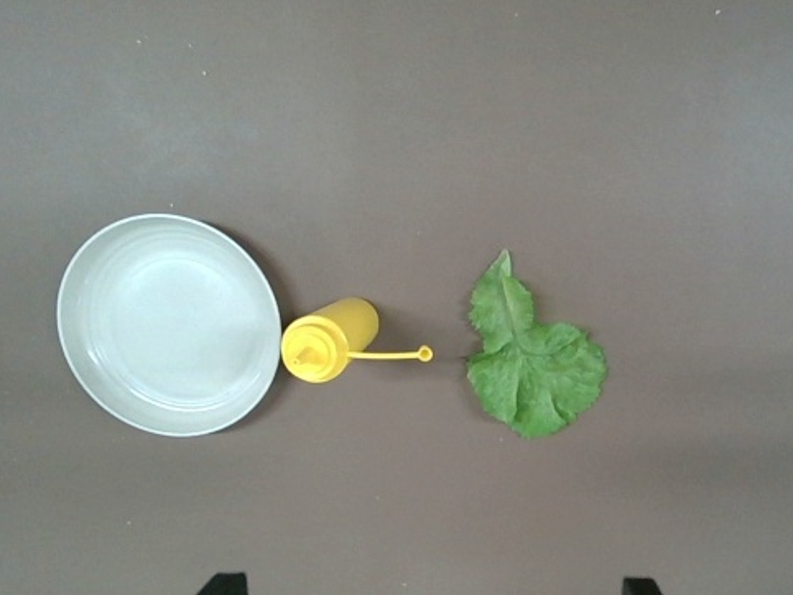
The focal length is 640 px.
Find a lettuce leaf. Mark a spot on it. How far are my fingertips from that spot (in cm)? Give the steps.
Where the fingertips would meet: at (440, 592), depth ~ 16.4 cm
Lettuce leaf: at (535, 373), depth ~ 57.8 cm
Forward = object depth - fingertip depth = 57.8 - 16.4 = 41.4 cm
Right of the fingertips ~ 5.8 cm
Down from the fingertips ~ -4.8 cm
Straight-line distance = sqrt(forward**2 + right**2 + down**2) = sqrt(41.4**2 + 5.8**2 + (-4.8)**2) = 42.1 cm
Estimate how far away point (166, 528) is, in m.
0.625
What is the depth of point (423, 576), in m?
0.634
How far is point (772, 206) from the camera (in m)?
0.556
